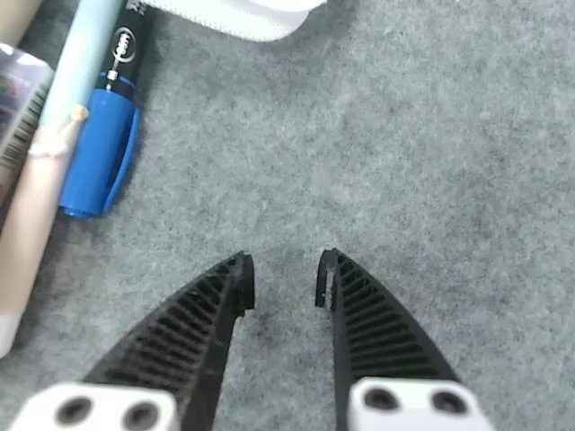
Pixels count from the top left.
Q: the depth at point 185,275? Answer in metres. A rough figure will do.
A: 0.13
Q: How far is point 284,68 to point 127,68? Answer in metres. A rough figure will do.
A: 0.05
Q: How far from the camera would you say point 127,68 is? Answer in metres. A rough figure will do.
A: 0.13
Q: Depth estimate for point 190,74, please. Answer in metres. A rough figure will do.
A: 0.14
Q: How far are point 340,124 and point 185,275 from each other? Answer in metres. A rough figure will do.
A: 0.07
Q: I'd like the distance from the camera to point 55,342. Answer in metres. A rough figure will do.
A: 0.13
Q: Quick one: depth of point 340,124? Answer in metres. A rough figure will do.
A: 0.15
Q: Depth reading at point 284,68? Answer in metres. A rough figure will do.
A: 0.14
